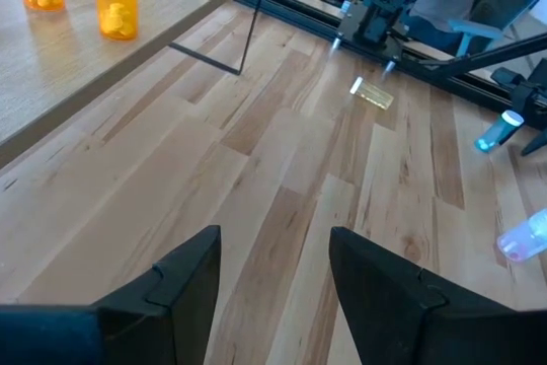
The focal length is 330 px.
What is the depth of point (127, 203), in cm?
30.2
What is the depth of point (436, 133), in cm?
50.9
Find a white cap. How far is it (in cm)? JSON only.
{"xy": [511, 117], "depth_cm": 46.6}
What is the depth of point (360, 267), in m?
0.084
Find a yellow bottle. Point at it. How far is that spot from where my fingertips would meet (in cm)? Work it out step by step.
Where the fingertips would meet: pixel (281, 242), depth ≈ 11.0 cm
Yellow bottle: pixel (114, 24), depth ≈ 19.3 cm
Ahead = object depth - fingertip depth = 19.3 - 11.0 = 8.3 cm
Right of the fingertips ≈ -9.1 cm
Down from the fingertips ≈ -11.4 cm
Distance = sqrt(ahead^2 + right^2 + down^2) = sqrt(8.3^2 + (-9.1)^2 + (-11.4)^2) = 16.8 cm
